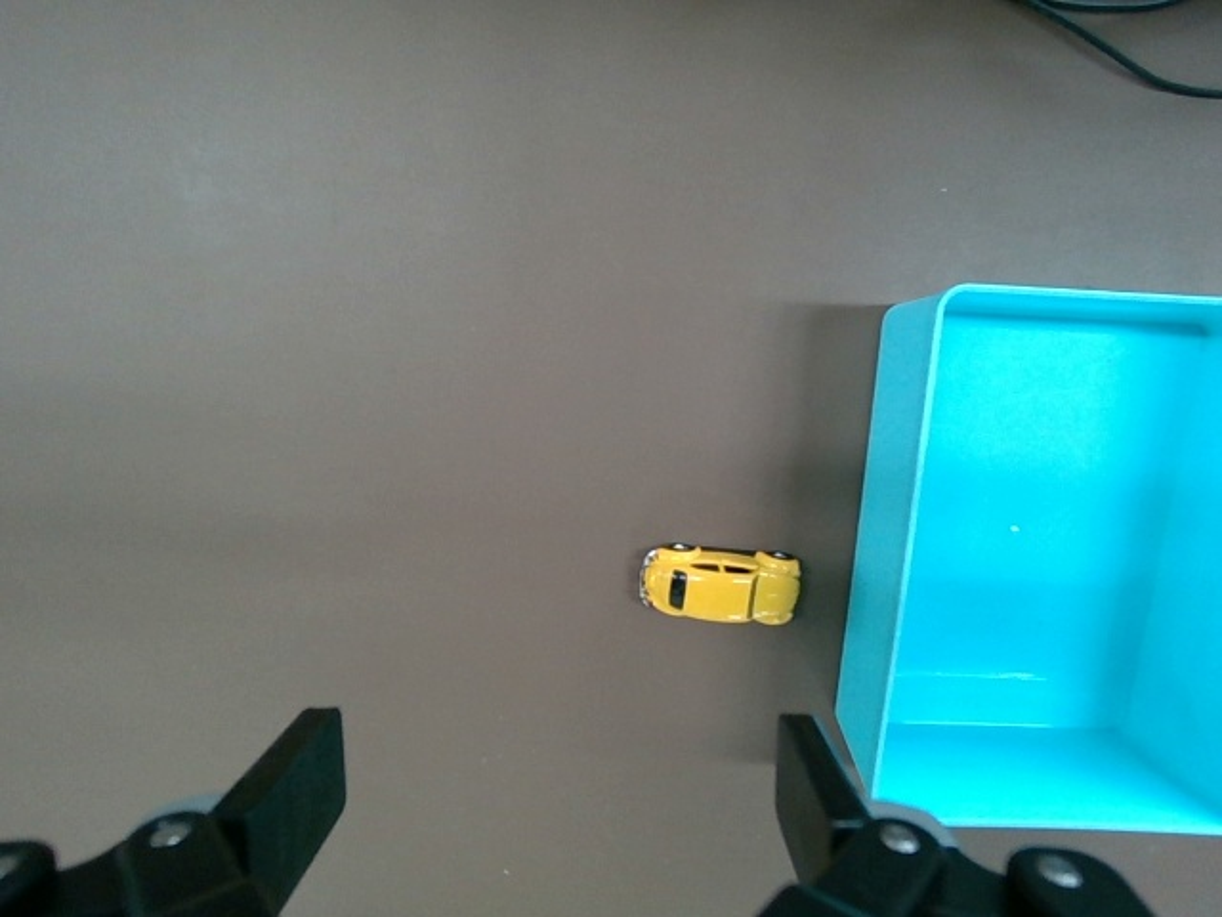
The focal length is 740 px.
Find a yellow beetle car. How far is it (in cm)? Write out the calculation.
Pixel: (711, 583)
Endpoints: (640, 576), (797, 591)
Apparent span = √((797 - 640)² + (591 - 576)²) = 158 px
Real span ≈ 10.6 cm
Distance from the camera = focal length × real span / apparent span = 740 × 10.6 / 158 = 49.6 cm
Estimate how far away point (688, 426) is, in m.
0.495
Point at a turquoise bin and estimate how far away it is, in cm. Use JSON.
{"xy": [1033, 667], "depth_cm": 53.4}
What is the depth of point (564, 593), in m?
0.515
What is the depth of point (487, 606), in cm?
51.5
